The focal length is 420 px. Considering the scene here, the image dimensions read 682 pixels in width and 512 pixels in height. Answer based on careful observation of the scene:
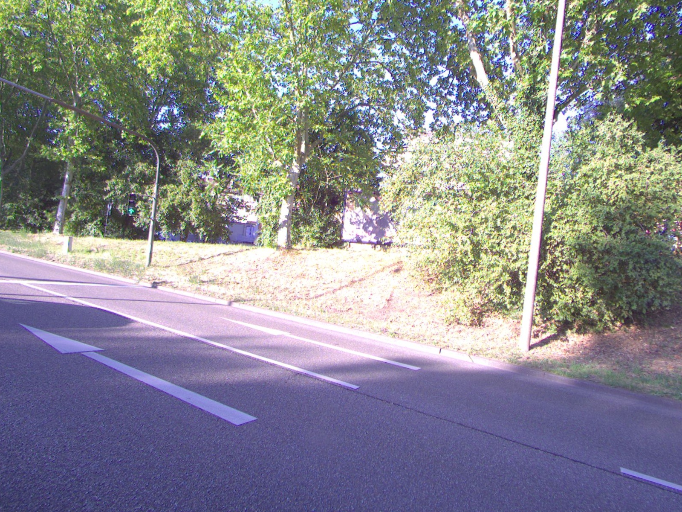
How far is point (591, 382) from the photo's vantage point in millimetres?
7158

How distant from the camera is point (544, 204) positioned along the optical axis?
29.9ft

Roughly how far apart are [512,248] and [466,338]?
2342mm

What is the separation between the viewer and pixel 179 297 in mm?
12673

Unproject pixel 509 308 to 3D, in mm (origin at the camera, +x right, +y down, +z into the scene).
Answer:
(4705, 1415, 11518)

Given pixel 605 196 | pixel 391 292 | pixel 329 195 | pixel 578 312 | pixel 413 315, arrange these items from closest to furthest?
1. pixel 605 196
2. pixel 578 312
3. pixel 413 315
4. pixel 391 292
5. pixel 329 195

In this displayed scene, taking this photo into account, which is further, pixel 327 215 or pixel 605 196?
pixel 327 215

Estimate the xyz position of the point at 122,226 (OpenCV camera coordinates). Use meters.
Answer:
(-19.04, -2.46, 37.69)

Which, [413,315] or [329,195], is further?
[329,195]

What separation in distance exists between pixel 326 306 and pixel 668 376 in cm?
846

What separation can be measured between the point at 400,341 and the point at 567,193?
638 centimetres

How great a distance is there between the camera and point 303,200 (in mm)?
27640

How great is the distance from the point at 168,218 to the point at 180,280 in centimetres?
1660

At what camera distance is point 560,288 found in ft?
32.0

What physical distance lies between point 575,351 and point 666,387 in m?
2.24

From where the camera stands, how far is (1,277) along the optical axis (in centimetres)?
1196

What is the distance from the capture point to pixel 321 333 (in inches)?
370

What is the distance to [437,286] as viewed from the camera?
13699 millimetres

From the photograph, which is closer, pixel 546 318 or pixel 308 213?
pixel 546 318

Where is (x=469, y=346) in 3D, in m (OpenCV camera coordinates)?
(2.79, 1.89, 9.01)

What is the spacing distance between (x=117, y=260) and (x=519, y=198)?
51.2 ft

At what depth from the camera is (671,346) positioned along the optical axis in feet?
30.5

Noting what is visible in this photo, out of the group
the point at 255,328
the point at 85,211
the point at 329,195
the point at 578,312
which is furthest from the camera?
the point at 85,211
